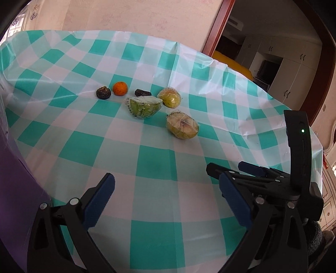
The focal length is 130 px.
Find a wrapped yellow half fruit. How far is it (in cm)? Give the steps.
Location: (182, 128)
Opposite edges: (167, 115), (196, 135)
Apparent size = √((196 - 167)² + (135 - 115)²) = 35 px
Physical size ≈ 6.2 cm
Depth = focal length · physical size / apparent size = 130 · 6.2 / 35 = 23.0 cm
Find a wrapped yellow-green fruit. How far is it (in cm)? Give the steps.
Location: (169, 97)
Opposite edges: (162, 89), (178, 106)
Apparent size = √((178 - 162)² + (106 - 89)²) = 23 px
Physical size ≈ 6.0 cm
Depth = focal length · physical size / apparent size = 130 · 6.0 / 23 = 33.9 cm
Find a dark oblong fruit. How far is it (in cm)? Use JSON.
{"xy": [142, 92], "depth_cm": 29.2}
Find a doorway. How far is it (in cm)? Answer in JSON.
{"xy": [262, 54], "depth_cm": 204.5}
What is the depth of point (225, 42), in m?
3.232
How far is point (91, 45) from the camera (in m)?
0.278
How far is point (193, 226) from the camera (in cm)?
12.6
